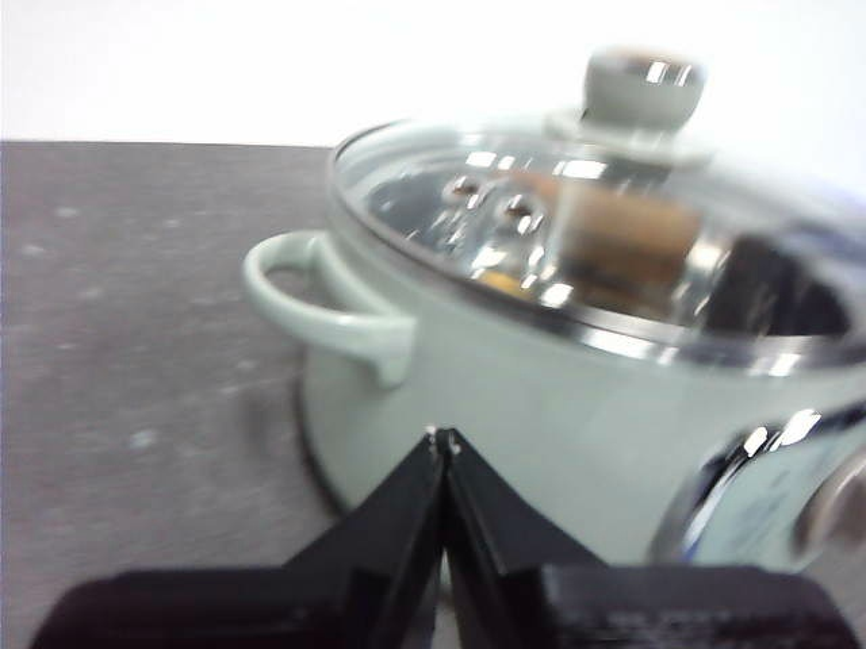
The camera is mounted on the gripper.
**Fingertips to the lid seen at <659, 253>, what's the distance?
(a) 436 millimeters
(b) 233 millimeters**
(b) 233 millimeters

